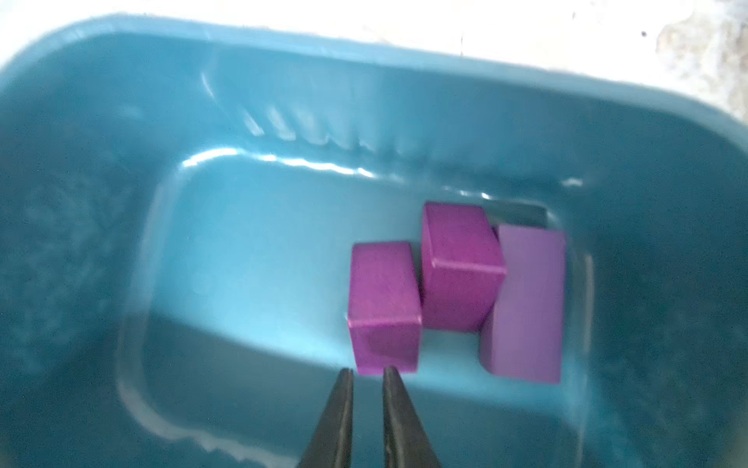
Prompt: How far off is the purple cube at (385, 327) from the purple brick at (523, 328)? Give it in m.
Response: 0.058

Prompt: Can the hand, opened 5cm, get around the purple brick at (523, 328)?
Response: yep

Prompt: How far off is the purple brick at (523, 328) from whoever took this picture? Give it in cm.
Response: 10.8

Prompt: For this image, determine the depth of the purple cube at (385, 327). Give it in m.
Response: 0.100

